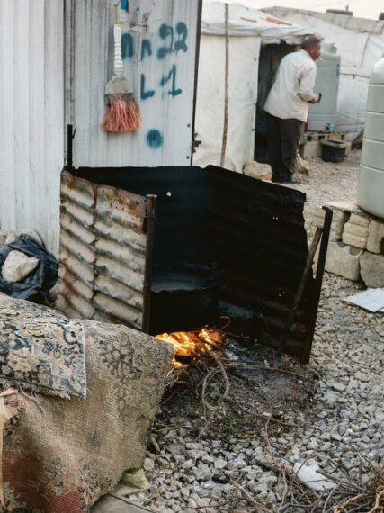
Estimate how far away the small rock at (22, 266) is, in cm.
493.4
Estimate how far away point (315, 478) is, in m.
3.182
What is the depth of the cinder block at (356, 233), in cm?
604.3
